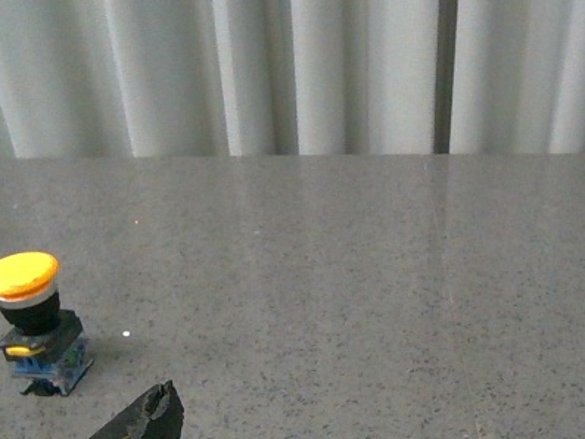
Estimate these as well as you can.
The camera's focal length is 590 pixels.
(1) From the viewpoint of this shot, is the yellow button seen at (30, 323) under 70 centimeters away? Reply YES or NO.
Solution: YES.
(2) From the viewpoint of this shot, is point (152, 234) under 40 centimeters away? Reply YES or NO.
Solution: NO.
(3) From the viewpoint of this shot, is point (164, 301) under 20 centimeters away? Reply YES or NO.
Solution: NO.
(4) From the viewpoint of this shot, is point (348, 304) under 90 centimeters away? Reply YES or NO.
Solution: YES.
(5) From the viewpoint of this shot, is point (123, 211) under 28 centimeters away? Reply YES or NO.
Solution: NO.
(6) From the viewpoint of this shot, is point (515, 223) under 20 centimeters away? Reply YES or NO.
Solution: NO.
